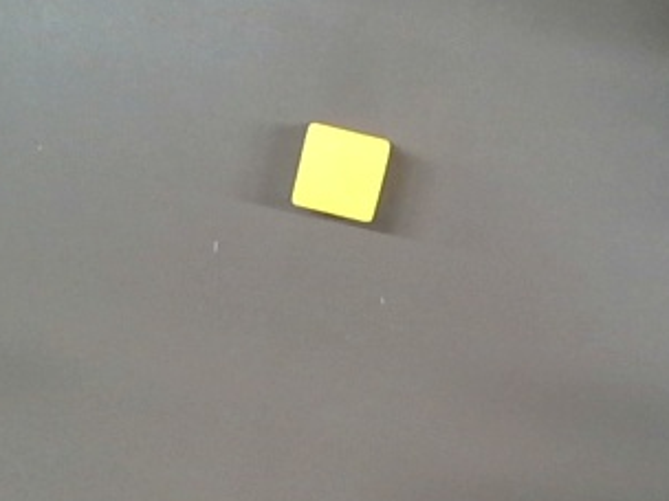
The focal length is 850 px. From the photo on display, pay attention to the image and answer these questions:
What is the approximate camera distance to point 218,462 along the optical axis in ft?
1.94

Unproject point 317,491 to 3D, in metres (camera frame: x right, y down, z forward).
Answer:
(-0.012, 0.171, 0.589)

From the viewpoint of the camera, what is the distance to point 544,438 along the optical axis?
0.57 meters

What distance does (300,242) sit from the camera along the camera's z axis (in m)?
0.57

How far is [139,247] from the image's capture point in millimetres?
574

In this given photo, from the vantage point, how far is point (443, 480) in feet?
1.91

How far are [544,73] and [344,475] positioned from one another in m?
0.30

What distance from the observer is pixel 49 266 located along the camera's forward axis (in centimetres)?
58.0

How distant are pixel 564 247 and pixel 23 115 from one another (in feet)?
1.19

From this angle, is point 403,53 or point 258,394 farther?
point 258,394

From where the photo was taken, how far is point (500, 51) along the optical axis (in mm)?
544

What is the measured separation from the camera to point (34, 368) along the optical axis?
1.935 ft

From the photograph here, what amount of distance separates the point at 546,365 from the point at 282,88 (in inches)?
9.93

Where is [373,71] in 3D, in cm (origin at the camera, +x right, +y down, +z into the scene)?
(2.5, -11.2, 55.0)

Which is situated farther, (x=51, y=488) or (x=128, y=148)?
(x=51, y=488)

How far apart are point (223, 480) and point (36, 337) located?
0.535 ft

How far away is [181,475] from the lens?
59.5 cm

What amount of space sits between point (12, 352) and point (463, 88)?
35.2 cm

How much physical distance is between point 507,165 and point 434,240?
6.6cm

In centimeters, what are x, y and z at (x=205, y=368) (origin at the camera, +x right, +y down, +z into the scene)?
(-8.8, 8.2, 58.2)
